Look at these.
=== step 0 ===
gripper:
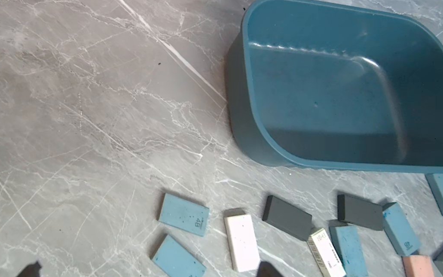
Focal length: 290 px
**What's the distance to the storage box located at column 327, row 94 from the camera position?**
381 millimetres or so.

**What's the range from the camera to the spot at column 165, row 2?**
It's 329 millimetres away.

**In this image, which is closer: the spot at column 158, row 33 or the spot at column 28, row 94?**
The spot at column 28, row 94 is closest.

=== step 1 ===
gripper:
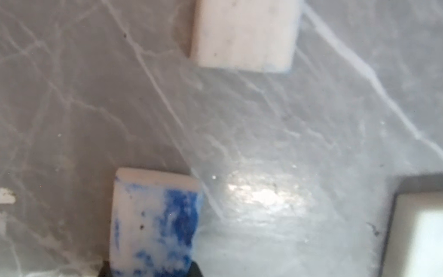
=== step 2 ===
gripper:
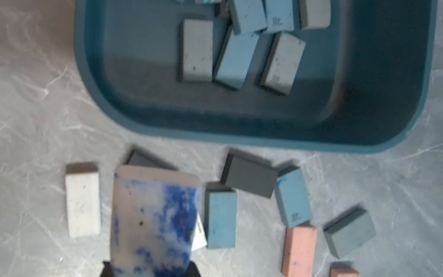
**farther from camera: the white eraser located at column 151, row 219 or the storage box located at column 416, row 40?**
The storage box is farther.

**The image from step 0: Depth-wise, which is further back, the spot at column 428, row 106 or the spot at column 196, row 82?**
The spot at column 428, row 106 is the farther one.

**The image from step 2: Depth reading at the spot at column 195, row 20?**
Around 219 millimetres.

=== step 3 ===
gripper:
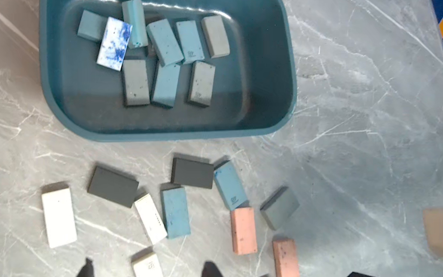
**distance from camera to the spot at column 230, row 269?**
Depth: 331 millimetres.

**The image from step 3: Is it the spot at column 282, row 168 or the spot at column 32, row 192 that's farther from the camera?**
That would be the spot at column 282, row 168.

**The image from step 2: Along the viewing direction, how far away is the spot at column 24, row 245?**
Depth: 192 millimetres.

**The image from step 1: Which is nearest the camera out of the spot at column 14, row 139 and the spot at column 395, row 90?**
Pretty sure it's the spot at column 14, row 139.

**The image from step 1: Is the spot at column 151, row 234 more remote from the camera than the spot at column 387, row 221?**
no

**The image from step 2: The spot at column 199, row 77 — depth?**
I'd say 225 millimetres.

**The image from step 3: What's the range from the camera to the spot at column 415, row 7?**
That's 572 millimetres.

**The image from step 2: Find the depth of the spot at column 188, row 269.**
Around 91 millimetres.

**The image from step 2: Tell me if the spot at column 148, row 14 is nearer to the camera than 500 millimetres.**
yes

